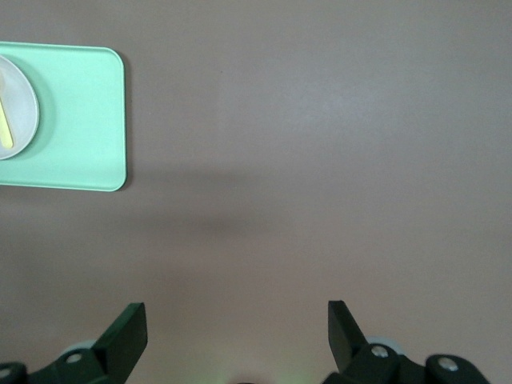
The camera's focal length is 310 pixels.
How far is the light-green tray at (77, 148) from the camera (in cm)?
58.7
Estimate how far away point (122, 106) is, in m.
0.580
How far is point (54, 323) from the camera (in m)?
0.682
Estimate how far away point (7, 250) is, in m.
0.653
